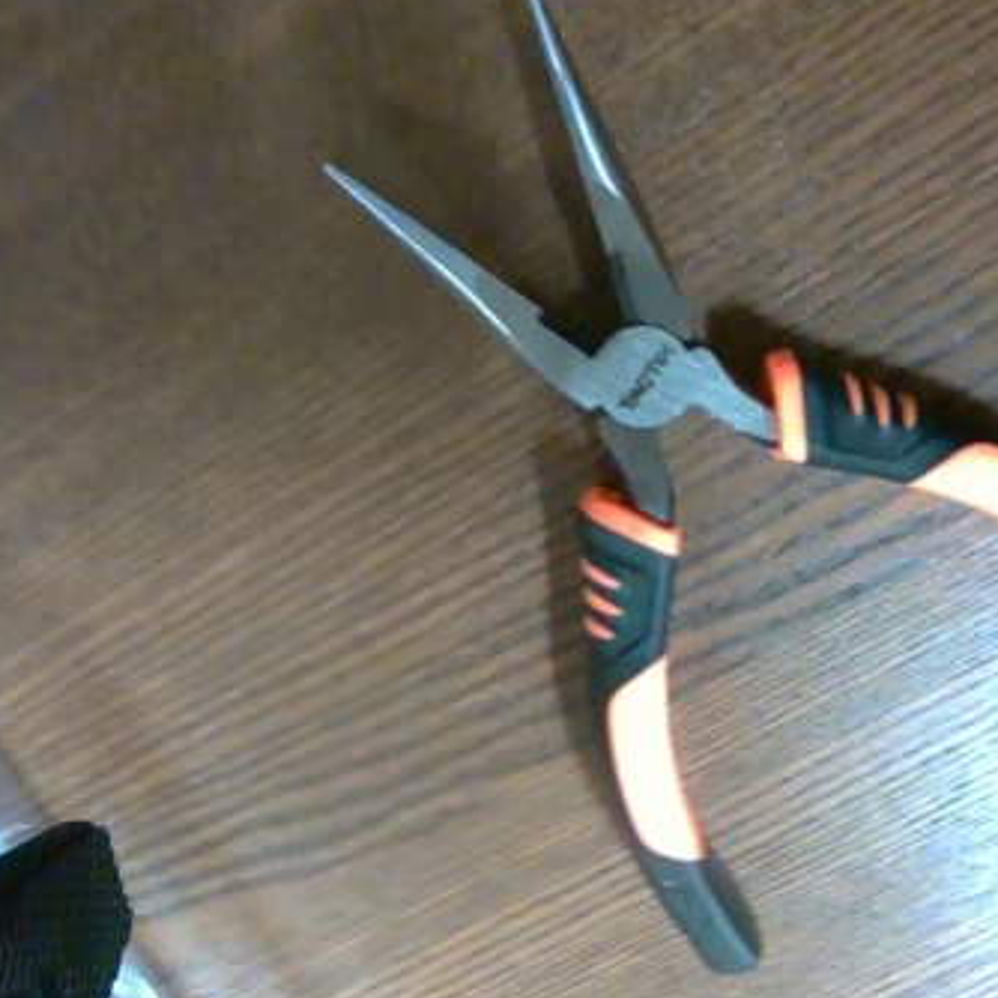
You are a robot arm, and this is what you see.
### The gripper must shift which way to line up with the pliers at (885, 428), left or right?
Right

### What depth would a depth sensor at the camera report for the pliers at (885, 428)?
149 millimeters

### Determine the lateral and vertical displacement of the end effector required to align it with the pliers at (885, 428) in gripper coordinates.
Right by 46 millimeters and up by 22 millimeters

